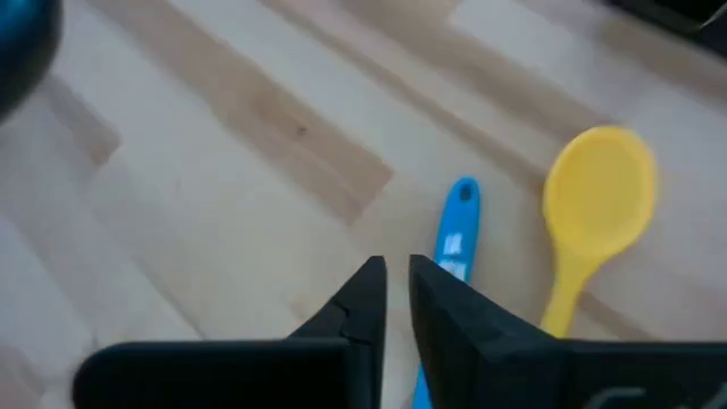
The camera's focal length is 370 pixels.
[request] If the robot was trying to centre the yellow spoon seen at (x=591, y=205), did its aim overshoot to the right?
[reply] no
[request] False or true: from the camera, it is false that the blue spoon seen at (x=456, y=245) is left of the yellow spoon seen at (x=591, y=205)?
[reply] false
